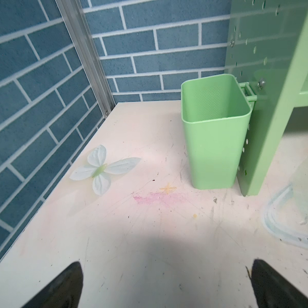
### Which direction, left or right, aligns the end effector with the small green cup at <214, 127>?
right

### Along the gripper's forward direction, how far do the fingertips have left to the small green cup at <214, 127>? Answer in meters.
Something like 0.099 m.

